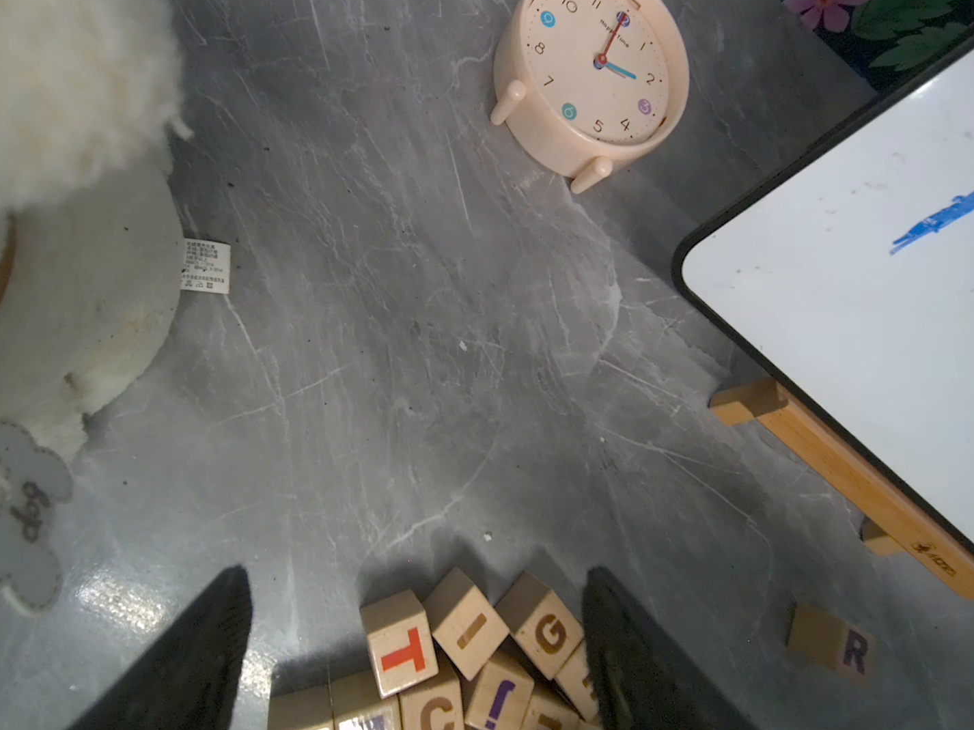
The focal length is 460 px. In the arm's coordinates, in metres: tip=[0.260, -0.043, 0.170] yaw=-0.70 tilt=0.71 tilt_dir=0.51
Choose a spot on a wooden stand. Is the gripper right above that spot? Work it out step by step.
Wooden stand: at (840, 480)
Where the gripper would land: (339, 489)
Error right in the picture: about 0.287 m
Error up in the picture: about 0.000 m
Picture right, in the arm's axes = (cos(yaw), sin(yaw)) = (cos(-0.70), sin(-0.70)) = (0.765, -0.644)
Picture up, in the arm's axes = (-sin(yaw), cos(yaw)) = (0.644, 0.765)
Move = error right * picture right + error up * picture up = 0.287 * (0.765, -0.644) + 0.000 * (0.644, 0.765) = (0.220, -0.185) m
Goal = tip + move = (0.260, -0.043) + (0.220, -0.185) = (0.480, -0.228) m
Length of the move = sqrt(0.220^2 + (-0.185)^2) = 0.287 m
Lined up (within 0.02 m)? 0.287 >= 0.02, so no
